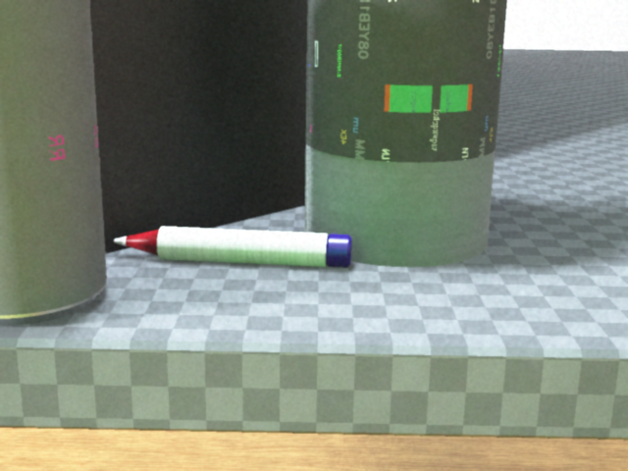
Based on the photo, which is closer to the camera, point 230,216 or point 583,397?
point 583,397

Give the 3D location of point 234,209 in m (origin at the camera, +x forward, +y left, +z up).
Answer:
(0.359, 0.035, 0.011)

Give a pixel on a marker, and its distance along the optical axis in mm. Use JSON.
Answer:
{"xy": [244, 246], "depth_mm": 302}

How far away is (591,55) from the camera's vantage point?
1.26m

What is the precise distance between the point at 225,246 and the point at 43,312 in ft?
0.25

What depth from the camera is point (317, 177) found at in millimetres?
318

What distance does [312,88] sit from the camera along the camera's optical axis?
12.31 inches

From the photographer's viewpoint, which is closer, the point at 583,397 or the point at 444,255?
the point at 583,397

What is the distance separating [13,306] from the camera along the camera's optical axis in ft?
0.80

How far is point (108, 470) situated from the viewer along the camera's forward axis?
137.4 cm

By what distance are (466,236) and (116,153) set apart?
0.449 feet

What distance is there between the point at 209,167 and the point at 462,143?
0.353 feet

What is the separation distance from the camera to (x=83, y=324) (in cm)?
25.3

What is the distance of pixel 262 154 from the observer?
36.3cm

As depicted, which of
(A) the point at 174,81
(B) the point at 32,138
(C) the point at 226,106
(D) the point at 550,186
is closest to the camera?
(B) the point at 32,138

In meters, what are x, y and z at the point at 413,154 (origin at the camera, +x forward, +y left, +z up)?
(0.295, -0.036, 0.029)

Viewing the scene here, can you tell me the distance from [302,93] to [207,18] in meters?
0.06

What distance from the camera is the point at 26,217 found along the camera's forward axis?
0.24m
